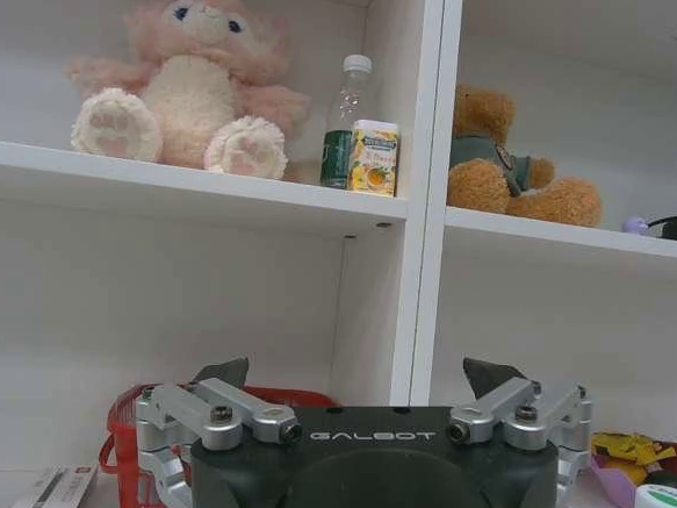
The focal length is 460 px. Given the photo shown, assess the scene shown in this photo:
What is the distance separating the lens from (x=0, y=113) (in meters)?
0.556

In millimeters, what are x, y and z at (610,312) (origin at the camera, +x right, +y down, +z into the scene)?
(446, 96, 744)

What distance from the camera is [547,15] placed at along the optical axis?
0.645 m

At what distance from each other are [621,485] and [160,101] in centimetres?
72.4

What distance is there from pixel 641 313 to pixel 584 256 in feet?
0.990

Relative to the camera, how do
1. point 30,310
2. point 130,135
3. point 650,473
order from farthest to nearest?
point 650,473, point 30,310, point 130,135

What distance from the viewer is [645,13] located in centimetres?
62.1

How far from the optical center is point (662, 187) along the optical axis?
2.564 ft

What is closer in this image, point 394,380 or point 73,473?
point 394,380

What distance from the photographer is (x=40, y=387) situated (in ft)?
1.803

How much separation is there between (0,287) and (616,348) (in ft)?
2.948

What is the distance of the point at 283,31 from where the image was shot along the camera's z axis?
57.5 cm

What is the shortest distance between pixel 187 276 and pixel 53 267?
161 millimetres

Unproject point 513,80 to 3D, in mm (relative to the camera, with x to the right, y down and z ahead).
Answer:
(277, -274, 723)

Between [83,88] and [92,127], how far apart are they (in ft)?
0.410

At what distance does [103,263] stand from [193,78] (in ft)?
0.862

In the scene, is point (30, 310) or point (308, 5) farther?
point (308, 5)

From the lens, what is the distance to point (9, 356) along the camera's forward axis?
54.4 cm

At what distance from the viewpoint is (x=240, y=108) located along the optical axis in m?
0.512

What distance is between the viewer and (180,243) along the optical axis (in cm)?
59.7

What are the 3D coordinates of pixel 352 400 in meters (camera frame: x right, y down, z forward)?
(0.016, 0.167, 0.515)

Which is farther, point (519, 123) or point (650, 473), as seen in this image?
point (519, 123)

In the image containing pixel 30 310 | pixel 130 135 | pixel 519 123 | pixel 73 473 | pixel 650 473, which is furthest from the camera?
pixel 519 123
